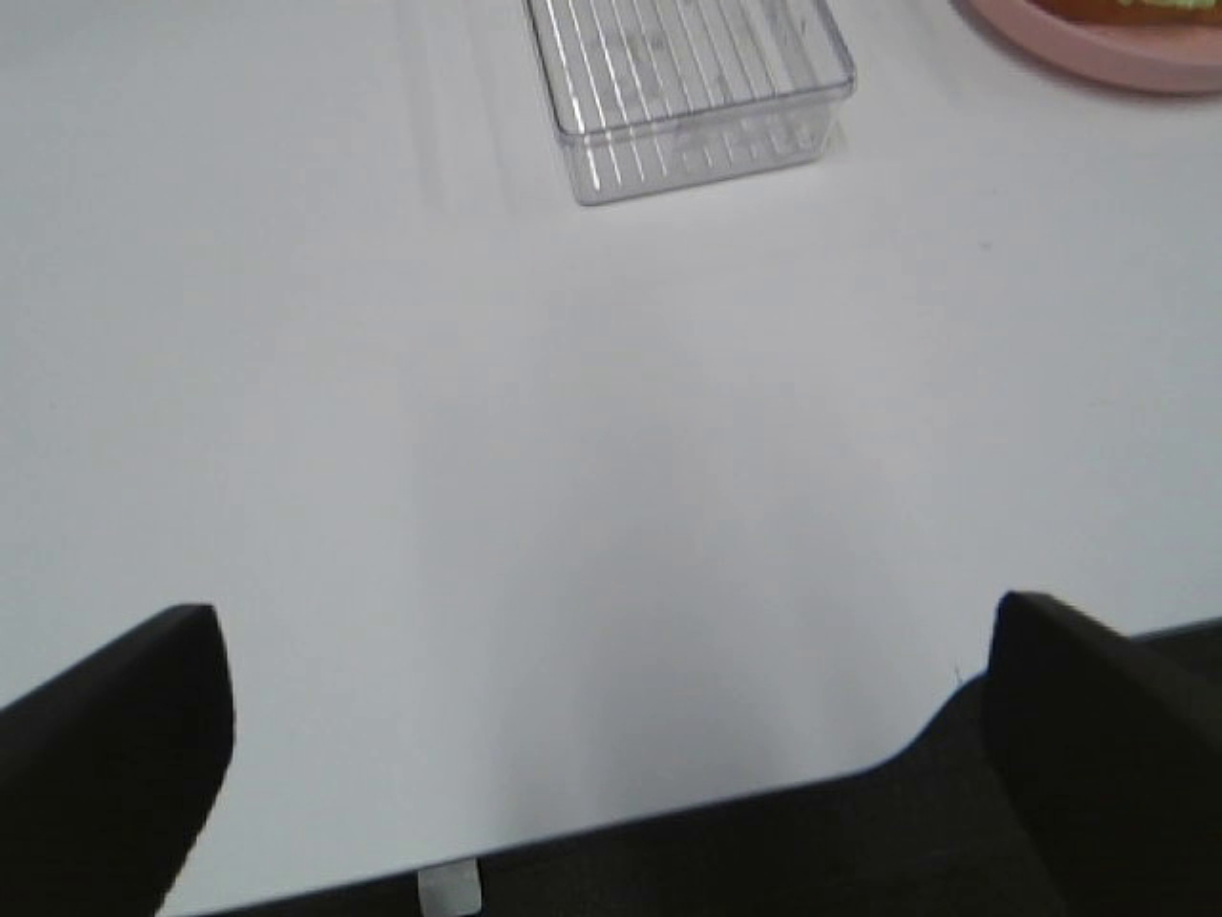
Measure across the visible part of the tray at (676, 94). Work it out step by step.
Actual size ≈ 14.3 cm
Edge pixels: (552, 104), (844, 47)
Size in the image = √((844 - 552)² + (104 - 47)²) = 298 px
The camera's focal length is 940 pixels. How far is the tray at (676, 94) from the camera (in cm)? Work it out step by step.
Distance = focal length · actual size / size in the image = 940 · 14.3 / 298 = 45.1 cm
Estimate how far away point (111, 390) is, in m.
0.404
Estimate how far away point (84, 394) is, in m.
0.404
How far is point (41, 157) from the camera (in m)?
0.466
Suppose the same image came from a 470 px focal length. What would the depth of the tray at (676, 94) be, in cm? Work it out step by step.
Distance = focal length · actual size / size in the image = 470 · 14.3 / 298 = 22.6 cm
